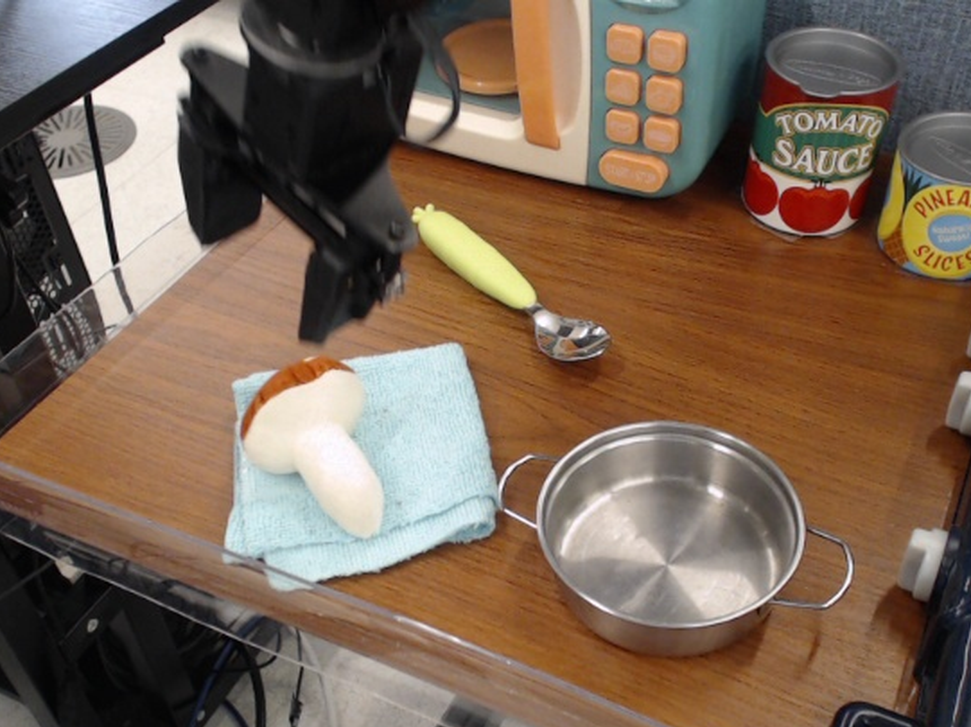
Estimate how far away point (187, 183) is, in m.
0.376
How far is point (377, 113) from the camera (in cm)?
34.2
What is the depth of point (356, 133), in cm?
34.1
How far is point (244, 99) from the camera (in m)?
0.350
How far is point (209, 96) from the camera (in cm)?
35.0
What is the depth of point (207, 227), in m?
0.387
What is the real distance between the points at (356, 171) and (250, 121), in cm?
3.5
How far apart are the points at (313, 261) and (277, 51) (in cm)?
7.0
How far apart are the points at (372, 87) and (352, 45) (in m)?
0.022
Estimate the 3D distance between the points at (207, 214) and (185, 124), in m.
0.034
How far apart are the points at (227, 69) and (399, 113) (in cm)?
5.9
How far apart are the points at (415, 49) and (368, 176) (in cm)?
4.2
